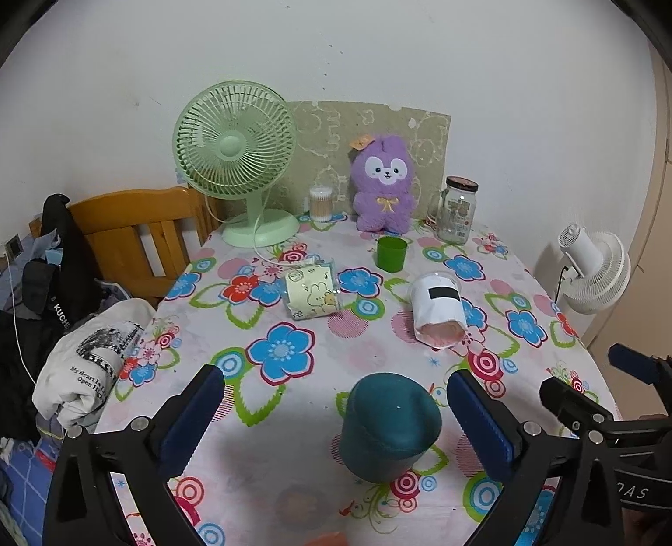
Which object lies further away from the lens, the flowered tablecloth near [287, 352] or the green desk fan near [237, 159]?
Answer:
the green desk fan
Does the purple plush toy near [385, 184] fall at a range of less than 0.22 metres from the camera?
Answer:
no
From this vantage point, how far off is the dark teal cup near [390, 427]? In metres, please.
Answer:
0.133 metres
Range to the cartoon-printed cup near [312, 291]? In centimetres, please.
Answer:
32.7 centimetres
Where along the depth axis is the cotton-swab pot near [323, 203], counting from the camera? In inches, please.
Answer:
24.0 inches
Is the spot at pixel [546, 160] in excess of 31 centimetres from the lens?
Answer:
yes
